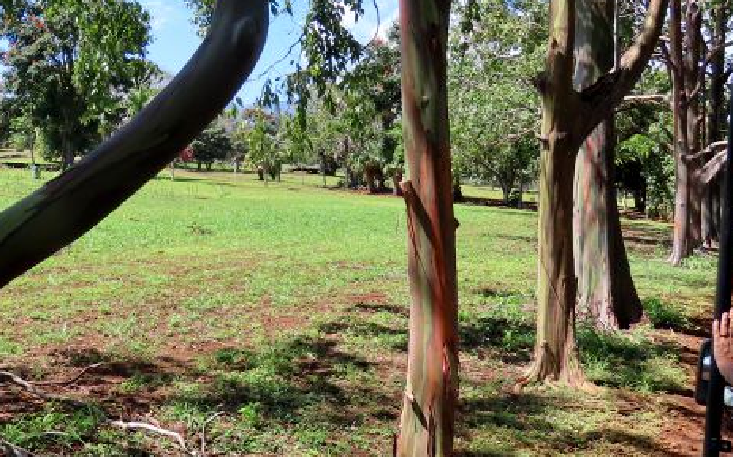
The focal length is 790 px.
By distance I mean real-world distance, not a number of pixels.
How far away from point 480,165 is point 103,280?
1180 inches

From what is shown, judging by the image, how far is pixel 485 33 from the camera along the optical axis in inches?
742

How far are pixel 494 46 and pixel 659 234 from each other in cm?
1219

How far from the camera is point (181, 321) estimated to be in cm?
884

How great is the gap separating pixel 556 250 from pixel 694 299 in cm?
753

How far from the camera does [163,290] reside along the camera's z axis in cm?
1088

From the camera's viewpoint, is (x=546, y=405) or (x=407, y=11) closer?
(x=407, y=11)

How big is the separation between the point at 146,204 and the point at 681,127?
1758cm

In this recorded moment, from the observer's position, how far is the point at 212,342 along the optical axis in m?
7.98

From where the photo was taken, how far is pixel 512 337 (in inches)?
352

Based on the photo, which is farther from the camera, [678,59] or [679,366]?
[678,59]

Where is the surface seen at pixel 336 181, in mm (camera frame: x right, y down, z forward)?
(-2563, -3955, 66163)

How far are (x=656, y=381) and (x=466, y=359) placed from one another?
176 cm

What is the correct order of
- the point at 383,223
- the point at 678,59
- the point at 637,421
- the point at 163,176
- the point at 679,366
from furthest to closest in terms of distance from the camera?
the point at 163,176
the point at 383,223
the point at 678,59
the point at 679,366
the point at 637,421

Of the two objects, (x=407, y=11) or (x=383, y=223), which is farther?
(x=383, y=223)

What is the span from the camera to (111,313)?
9.02 meters

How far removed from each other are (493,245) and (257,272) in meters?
9.03

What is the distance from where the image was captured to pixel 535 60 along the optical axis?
65.6 feet

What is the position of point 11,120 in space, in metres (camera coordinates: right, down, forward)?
(-20.61, -6.25, 45.04)

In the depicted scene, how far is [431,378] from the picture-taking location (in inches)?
163

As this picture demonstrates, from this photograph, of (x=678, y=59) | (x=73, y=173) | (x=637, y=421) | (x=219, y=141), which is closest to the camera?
(x=73, y=173)

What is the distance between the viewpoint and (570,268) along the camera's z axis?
6826mm

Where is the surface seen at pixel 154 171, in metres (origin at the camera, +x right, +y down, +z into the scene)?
(-0.54, -0.15, 2.00)
